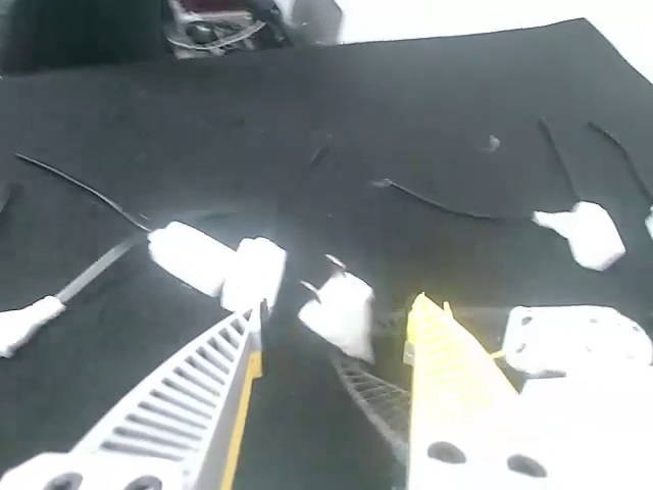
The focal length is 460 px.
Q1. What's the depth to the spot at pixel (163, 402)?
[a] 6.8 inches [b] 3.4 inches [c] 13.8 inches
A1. b

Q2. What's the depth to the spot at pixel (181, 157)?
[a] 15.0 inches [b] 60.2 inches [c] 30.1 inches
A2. a

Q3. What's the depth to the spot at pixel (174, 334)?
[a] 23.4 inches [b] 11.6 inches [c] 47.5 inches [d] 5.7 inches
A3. b

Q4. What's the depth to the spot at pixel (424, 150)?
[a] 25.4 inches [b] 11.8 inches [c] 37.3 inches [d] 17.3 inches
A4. d

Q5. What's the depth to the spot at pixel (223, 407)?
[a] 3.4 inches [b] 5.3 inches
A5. a

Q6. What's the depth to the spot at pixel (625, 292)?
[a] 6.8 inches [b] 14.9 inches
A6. b

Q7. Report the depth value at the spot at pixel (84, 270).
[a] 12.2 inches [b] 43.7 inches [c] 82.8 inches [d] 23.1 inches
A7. a

